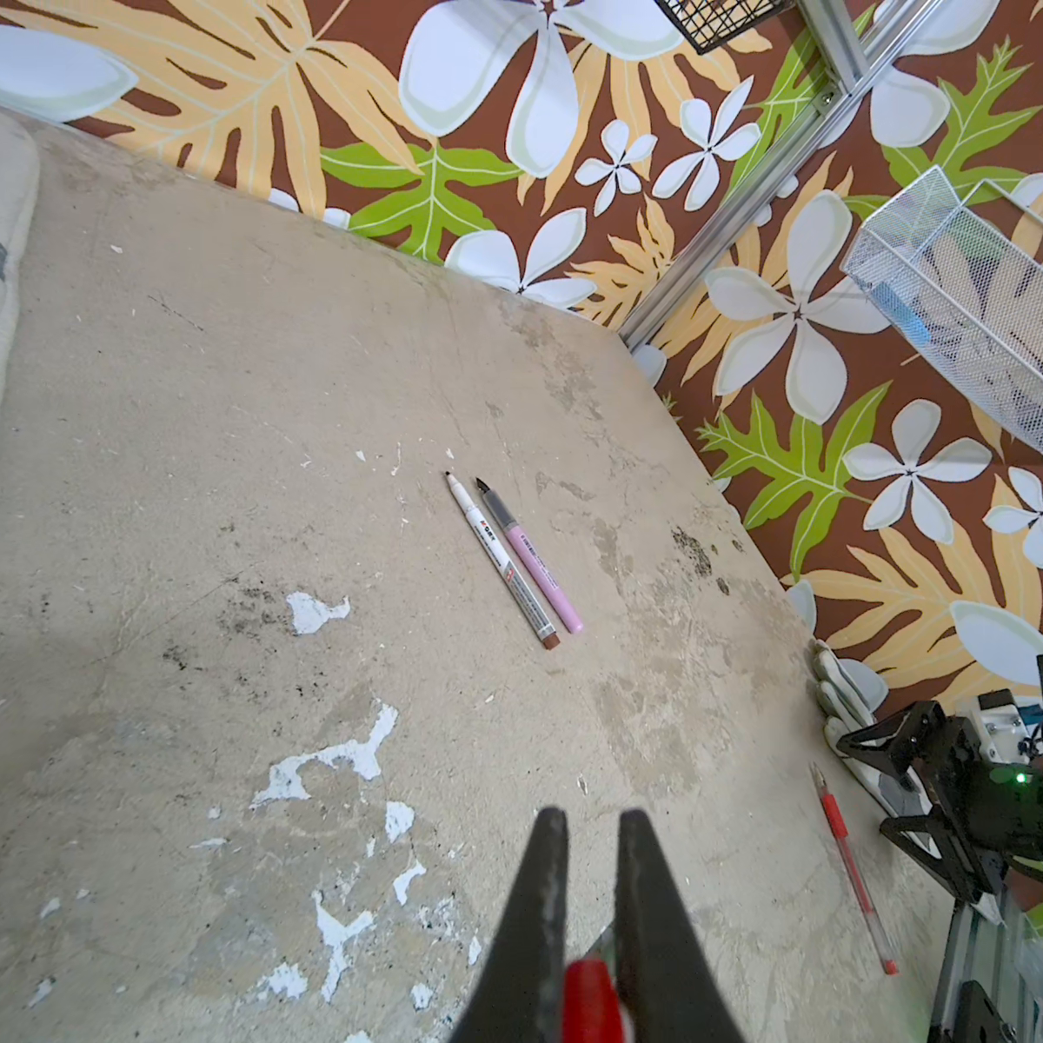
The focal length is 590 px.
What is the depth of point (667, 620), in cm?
48.4
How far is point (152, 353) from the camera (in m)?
0.303
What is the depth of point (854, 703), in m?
0.609
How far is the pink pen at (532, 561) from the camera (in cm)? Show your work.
Actual span: about 12.1 cm
Endpoints: (478, 479), (579, 631)
Span in pixels = sqrt((579 - 478)^2 + (631 - 479)^2) = 182 px
Distance from the camera = focal length * actual span / span in pixels = 590 * 12.1 / 182 = 39.2 cm
